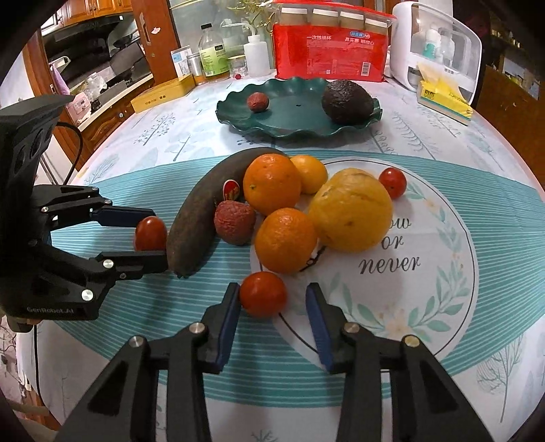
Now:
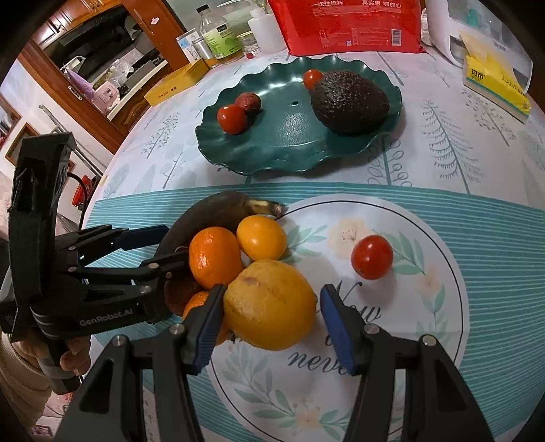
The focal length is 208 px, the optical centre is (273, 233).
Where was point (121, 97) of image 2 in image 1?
[92, 111]
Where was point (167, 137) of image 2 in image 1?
[166, 129]
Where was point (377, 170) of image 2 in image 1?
[372, 145]
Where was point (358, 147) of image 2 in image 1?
[360, 127]
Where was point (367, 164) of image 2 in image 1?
[364, 142]
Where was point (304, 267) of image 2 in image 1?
hidden
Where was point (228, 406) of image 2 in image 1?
[306, 353]
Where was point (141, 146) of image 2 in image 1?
[133, 138]
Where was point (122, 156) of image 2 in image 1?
[105, 150]
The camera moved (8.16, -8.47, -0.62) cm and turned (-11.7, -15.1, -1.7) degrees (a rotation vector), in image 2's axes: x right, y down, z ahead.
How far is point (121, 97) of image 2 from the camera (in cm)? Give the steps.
Same point in image 1: (92, 111)
Lens distortion: too large to triangulate
Estimated depth: about 88.9 cm
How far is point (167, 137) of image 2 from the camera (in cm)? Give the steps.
Same point in image 1: (166, 129)
Lens distortion: too large to triangulate
Estimated depth: about 30.4 cm
